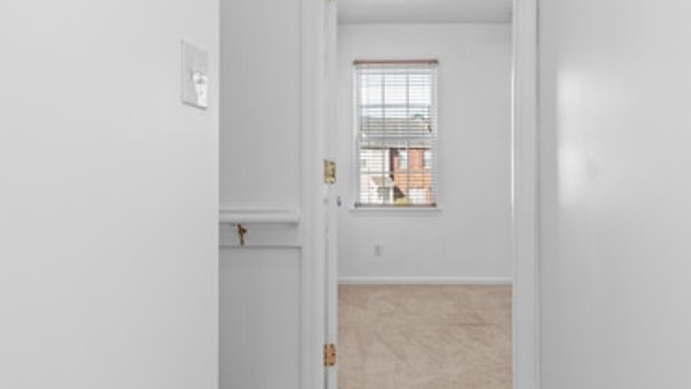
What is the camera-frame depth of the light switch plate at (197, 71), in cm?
141.1
